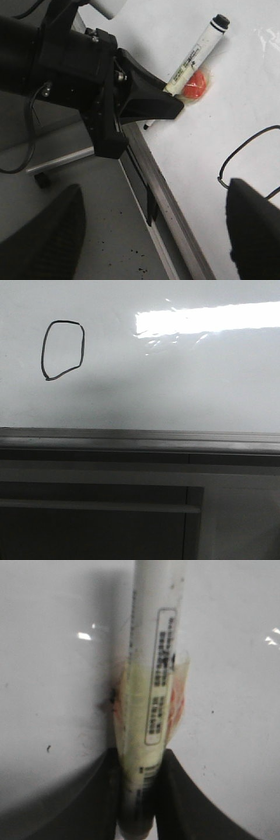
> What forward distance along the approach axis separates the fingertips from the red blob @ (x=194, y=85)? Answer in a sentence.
The forward offset of the red blob @ (x=194, y=85) from the gripper's fingertips along the tool axis is 18.4 centimetres.
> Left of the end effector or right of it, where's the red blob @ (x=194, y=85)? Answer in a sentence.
Relative to the gripper, the red blob @ (x=194, y=85) is on the right.
